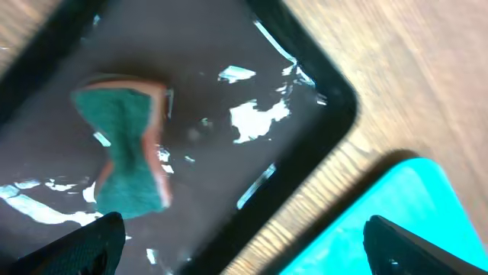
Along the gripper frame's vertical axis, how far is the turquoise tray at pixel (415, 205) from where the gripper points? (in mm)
The gripper should go 125 millimeters down.
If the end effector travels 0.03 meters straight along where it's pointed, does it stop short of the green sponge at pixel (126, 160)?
Yes
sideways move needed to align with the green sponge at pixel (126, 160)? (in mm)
78 millimeters left or so.
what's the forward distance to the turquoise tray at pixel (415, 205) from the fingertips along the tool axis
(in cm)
Approximately 15.4 centimeters.
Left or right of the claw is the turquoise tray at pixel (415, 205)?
From what I can see, right.
